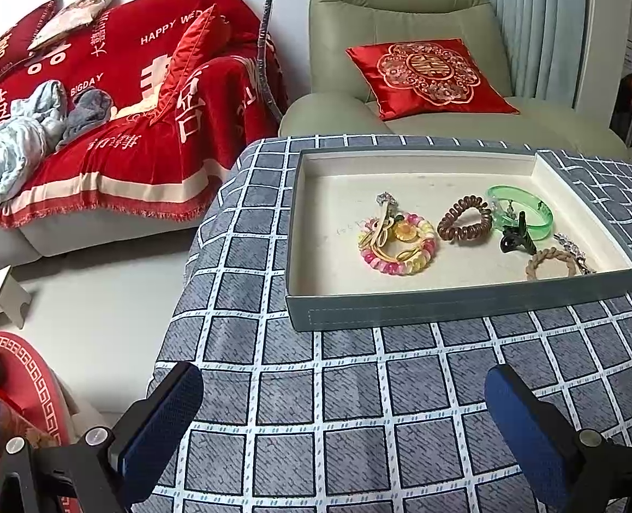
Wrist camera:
### In this picture, how far from the camera is point (266, 506), in centimeters? Round it.
14

### Farther one, point (62, 159) or point (604, 227)?
point (62, 159)

### Give the depth of point (158, 83) relative to the camera. Use centimeters. Round it.
115

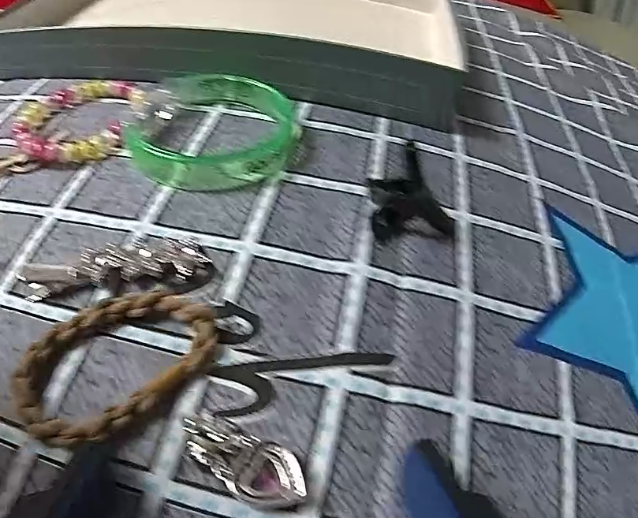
### In this picture, how far from the camera is point (400, 480), in centimeters? Round it.
12

### Farther one, point (455, 263) or point (595, 515)?
point (455, 263)

### Give the depth of point (16, 475) relative to the camera. Use centimeters. Round it.
10

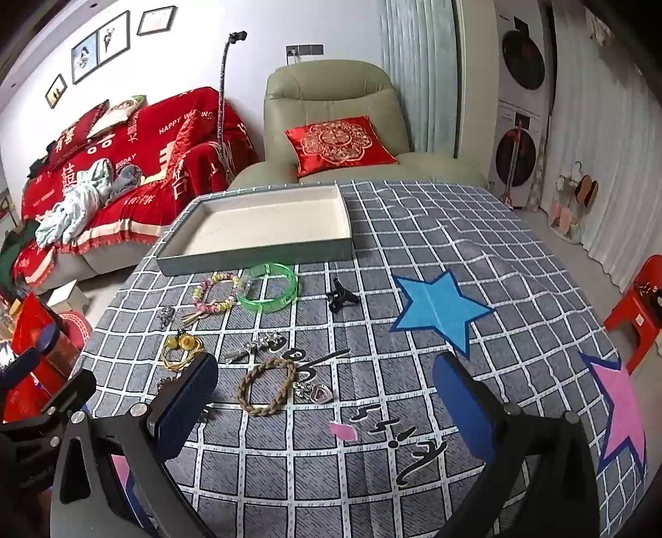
### In this picture, how far from the camera is point (342, 469), in centimeters? Round it.
15

### Farther one, point (224, 341) or point (225, 111)?
point (225, 111)

### Give the depth of point (207, 92) relative to the camera. Use centimeters. Round it.
116

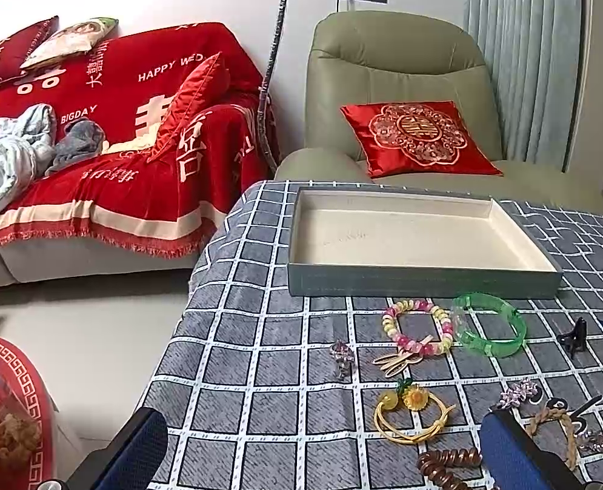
### In this picture, how far from the camera is point (258, 22), in centimeters? Round it.
158

### Farther one, point (345, 457) or point (286, 83)?
point (286, 83)

### Give the depth of point (300, 294) relative to the camera. Use centimeters. Round it.
35

